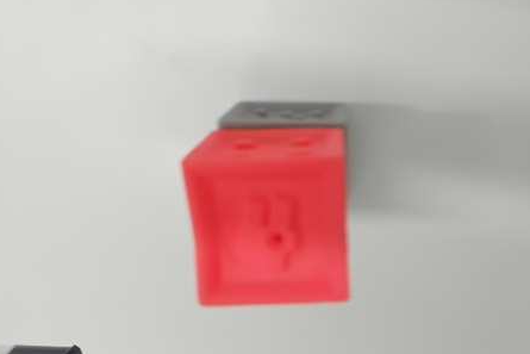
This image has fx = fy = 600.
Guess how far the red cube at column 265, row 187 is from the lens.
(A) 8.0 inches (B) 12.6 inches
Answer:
A
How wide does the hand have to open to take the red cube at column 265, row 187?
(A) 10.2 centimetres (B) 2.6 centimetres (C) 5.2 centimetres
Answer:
C
